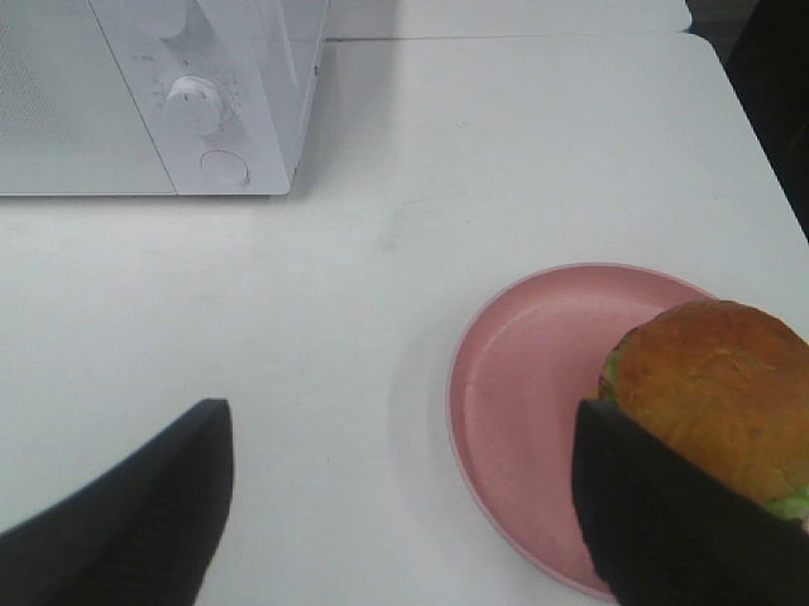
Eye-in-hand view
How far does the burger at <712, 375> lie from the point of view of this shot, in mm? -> 304
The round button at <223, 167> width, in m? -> 0.035
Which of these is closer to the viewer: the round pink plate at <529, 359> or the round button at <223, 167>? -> round pink plate
